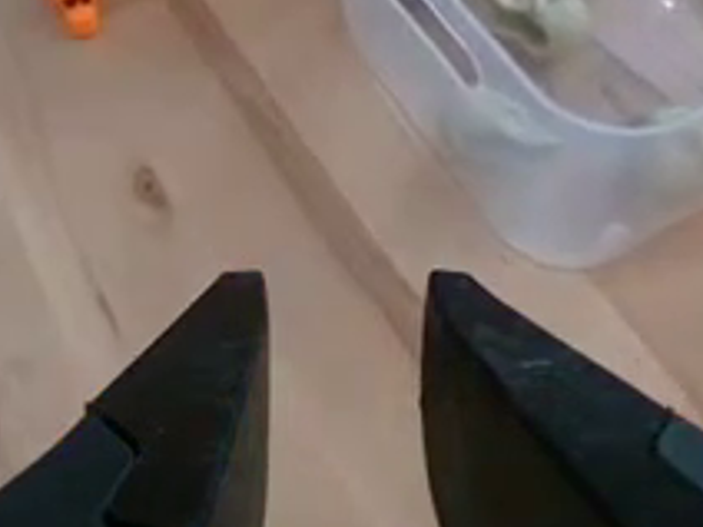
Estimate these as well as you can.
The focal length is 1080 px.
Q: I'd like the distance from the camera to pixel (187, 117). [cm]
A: Around 33.0 centimetres.
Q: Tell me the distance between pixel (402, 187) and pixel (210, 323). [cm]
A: I'd say 23.0 centimetres.
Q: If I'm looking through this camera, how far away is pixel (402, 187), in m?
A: Estimated at 0.319 metres.
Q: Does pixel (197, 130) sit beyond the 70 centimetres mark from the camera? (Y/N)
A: N
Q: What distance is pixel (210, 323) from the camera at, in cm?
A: Pixel (210, 323) sits about 9.2 centimetres away.
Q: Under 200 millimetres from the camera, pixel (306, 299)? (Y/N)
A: N
